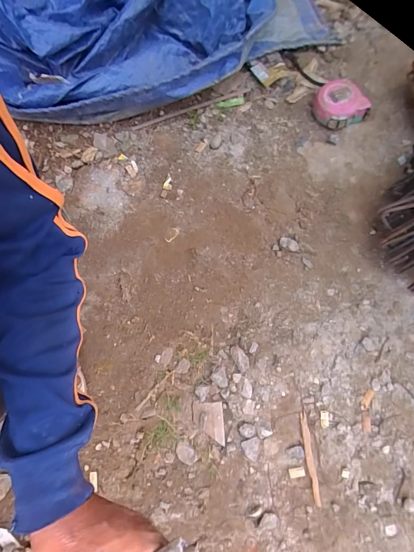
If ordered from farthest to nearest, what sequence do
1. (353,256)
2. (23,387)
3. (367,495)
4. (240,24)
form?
(240,24), (353,256), (367,495), (23,387)

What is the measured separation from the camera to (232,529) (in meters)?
0.430

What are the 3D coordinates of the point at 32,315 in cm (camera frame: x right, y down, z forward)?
(-14.6, 3.3, 27.7)

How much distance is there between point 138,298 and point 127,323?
0.042m

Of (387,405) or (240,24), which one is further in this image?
(240,24)

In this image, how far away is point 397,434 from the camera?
459 mm

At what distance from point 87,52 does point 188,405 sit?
0.599 meters

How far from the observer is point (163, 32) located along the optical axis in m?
0.612

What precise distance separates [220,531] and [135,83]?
683 millimetres

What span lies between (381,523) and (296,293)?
316mm

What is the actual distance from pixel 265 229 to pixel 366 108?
280mm

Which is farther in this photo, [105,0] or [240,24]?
[240,24]

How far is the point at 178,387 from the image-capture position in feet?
1.585

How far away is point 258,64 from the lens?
0.657m

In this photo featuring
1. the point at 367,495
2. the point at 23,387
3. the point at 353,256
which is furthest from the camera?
the point at 353,256

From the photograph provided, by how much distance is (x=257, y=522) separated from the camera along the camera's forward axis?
429mm

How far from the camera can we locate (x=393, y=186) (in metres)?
0.549

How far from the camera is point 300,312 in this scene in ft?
1.666

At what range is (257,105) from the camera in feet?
2.062

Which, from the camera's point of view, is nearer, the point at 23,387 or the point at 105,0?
the point at 23,387

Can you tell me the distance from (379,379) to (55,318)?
17.43 inches

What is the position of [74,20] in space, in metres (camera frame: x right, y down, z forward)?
(-0.216, -0.416, 0.538)

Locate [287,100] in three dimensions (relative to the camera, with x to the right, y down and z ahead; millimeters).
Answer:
(155, -337, 633)
